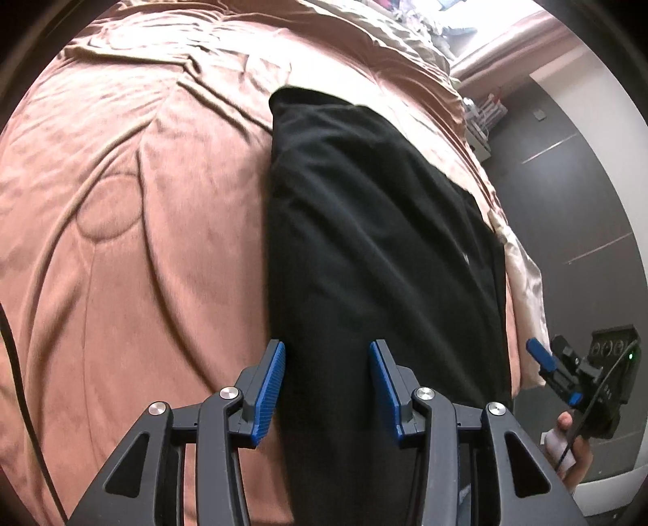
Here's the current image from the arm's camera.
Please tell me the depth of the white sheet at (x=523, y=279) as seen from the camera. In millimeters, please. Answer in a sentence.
The camera sees the white sheet at (x=523, y=279) at a depth of 415 mm.
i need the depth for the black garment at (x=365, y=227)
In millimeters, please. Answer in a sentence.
Looking through the camera, the black garment at (x=365, y=227) is about 158 mm away.
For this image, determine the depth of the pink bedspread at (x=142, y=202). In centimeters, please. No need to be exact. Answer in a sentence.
In this image, the depth of the pink bedspread at (x=142, y=202) is roughly 13 cm.
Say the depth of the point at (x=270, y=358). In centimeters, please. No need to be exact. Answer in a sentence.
The distance from the camera to the point at (x=270, y=358) is 10 cm.
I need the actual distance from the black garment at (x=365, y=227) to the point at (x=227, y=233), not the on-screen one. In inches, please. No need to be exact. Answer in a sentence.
Measured in 3D, the distance from the black garment at (x=365, y=227) to the point at (x=227, y=233) is 4 in.
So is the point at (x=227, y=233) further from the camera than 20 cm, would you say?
No.
